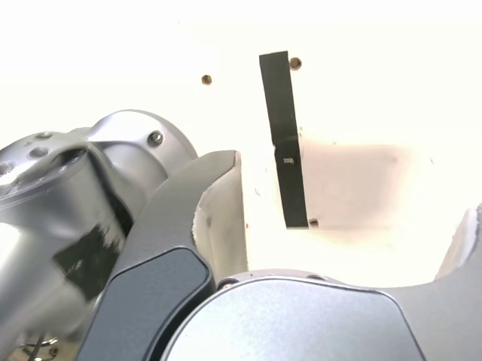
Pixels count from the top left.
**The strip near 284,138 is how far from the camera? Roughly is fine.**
It's about 23 centimetres away.

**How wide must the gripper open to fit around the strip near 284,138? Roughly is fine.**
Somewhere near 2 centimetres.

